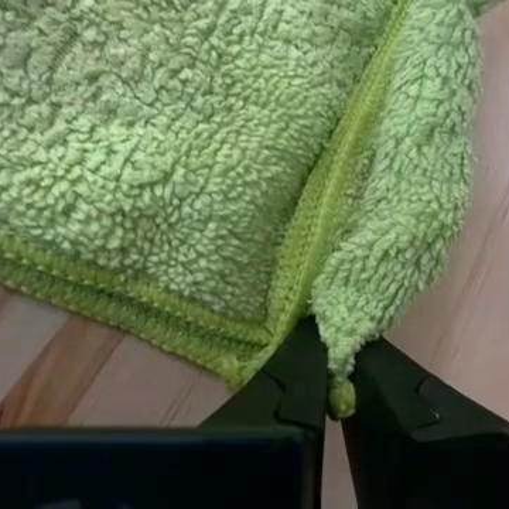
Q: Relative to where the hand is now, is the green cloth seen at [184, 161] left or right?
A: Left.
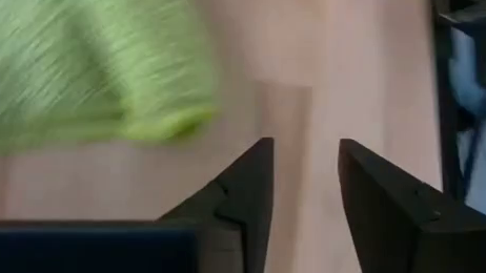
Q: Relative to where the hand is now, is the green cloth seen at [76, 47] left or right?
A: Left.
